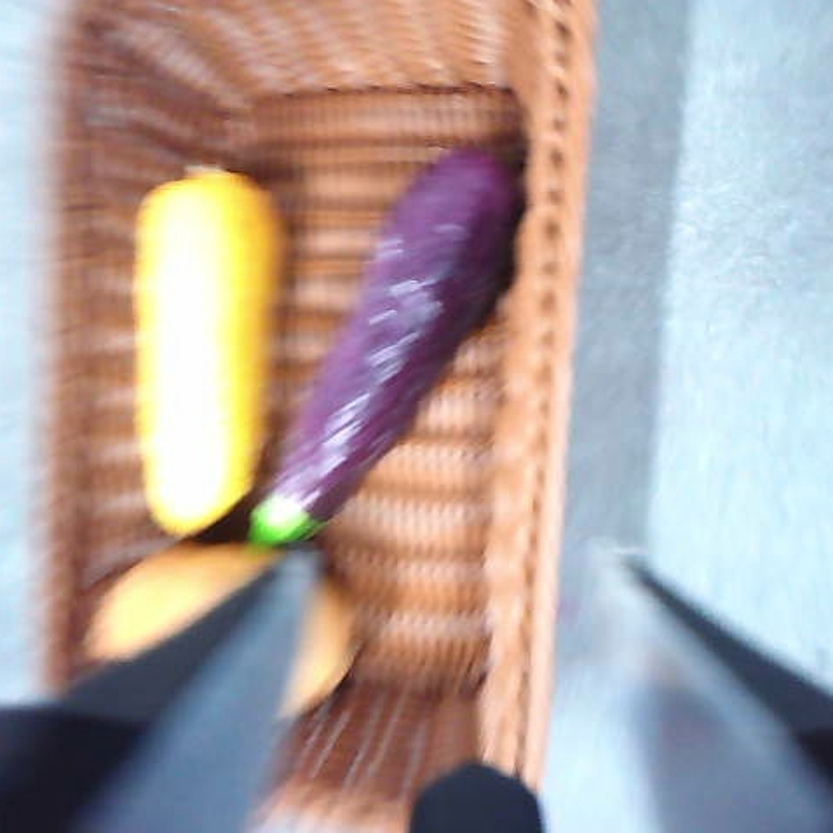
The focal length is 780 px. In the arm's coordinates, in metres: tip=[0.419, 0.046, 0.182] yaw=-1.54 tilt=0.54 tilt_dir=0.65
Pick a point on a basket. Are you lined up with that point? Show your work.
Basket: pixel (539, 345)
Spot straight below the gripper: (613, 510)
Gap right in the image ≈ -0.012 m
Gap up in the image ≈ 0.052 m
Image right, in the arm's axes = (cos(yaw), sin(yaw)) = (cos(-1.54), sin(-1.54)) = (0.031, -1.000)
Image up, in the arm's axes = (-sin(yaw), cos(yaw)) = (1.000, 0.031)
Move = gap right × image right + gap up × image up = -0.012 × (0.031, -1.000) + 0.052 × (1.000, 0.031) = (0.052, 0.014) m
Goal = tip + move = (0.419, 0.046) + (0.052, 0.014) = (0.471, 0.060) m
Distance to move = √(0.052² + 0.014²) = 0.054 m
Lined up (within 0.02 m)? 0.054 ≥ 0.02, so no
